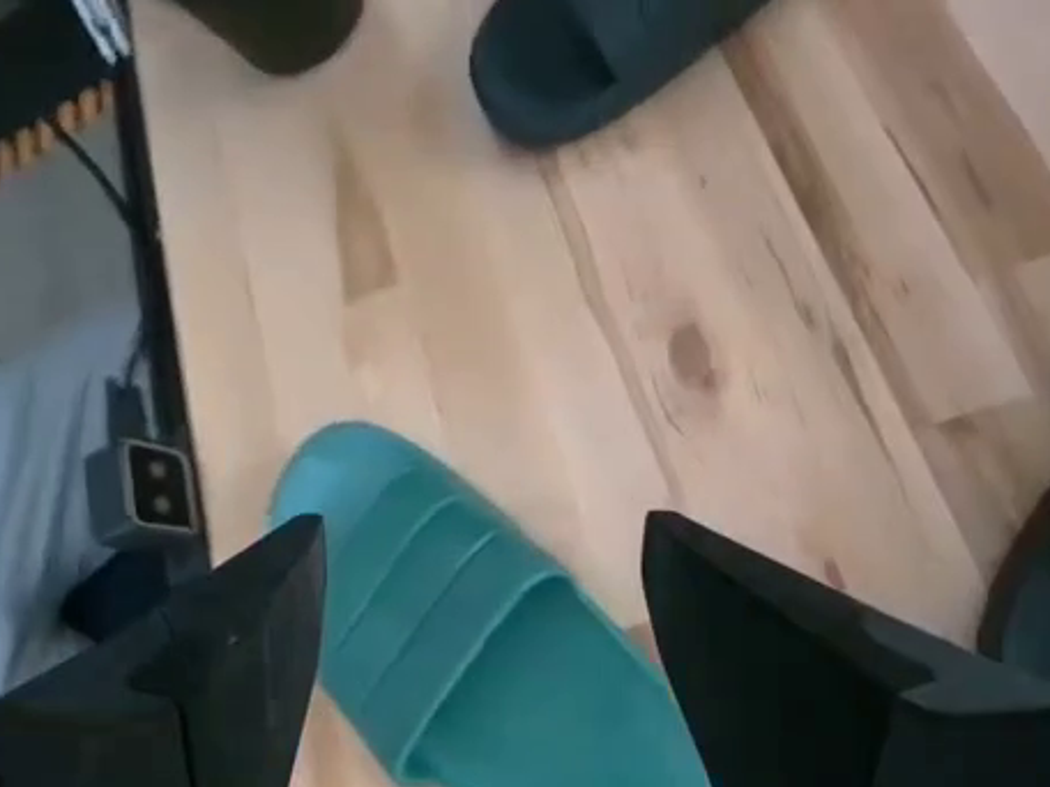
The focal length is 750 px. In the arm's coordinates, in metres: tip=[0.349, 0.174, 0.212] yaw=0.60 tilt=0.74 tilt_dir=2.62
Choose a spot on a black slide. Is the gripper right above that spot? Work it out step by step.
Black slide: pixel (576, 58)
Spot straight below the gripper: (649, 605)
Error right in the image ≈ -0.011 m
Error up in the image ≈ 0.252 m
Image right, in the arm's axes = (cos(yaw), sin(yaw)) = (cos(0.60), sin(0.60)) = (0.825, 0.565)
Image up, in the arm's axes = (-sin(yaw), cos(yaw)) = (-0.565, 0.825)
Move = error right × image right + error up × image up = -0.011 × (0.825, 0.565) + 0.252 × (-0.565, 0.825) = (-0.151, 0.202) m
Goal = tip + move = (0.349, 0.174) + (-0.151, 0.202) = (0.198, 0.376) m
Distance to move = √((-0.151)² + 0.202²) = 0.252 m
Lined up (within 0.02 m)? 0.252 ≥ 0.02, so no
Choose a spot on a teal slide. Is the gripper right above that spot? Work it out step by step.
Teal slide: pixel (510, 709)
Spot straight below the gripper: (649, 605)
Error right in the image ≈ -0.054 m
Error up in the image ≈ -0.040 m
Image right, in the arm's axes = (cos(yaw), sin(yaw)) = (cos(0.60), sin(0.60)) = (0.825, 0.565)
Image up, in the arm's axes = (-sin(yaw), cos(yaw)) = (-0.565, 0.825)
Move = error right × image right + error up × image up = -0.054 × (0.825, 0.565) + (-0.040) × (-0.565, 0.825) = (-0.022, -0.064) m
Goal = tip + move = (0.349, 0.174) + (-0.022, -0.064) = (0.327, 0.110) m
Distance to move = √((-0.022)² + (-0.064)²) = 0.068 m
Lined up (within 0.02 m)? 0.068 ≥ 0.02, so no
